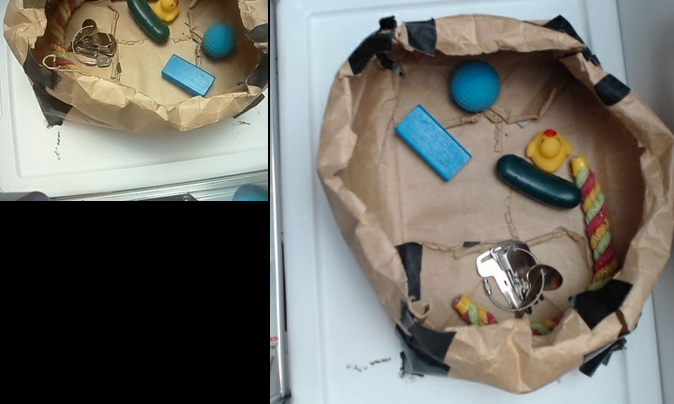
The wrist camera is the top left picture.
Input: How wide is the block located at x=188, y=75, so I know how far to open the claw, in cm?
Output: Approximately 3.2 cm.
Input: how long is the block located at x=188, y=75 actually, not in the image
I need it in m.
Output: Approximately 0.060 m.
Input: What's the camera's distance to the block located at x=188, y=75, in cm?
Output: Approximately 27.6 cm.
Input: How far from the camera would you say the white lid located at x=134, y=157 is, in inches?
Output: Approximately 11.2 in.
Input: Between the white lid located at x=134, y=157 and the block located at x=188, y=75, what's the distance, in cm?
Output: Approximately 11.9 cm.
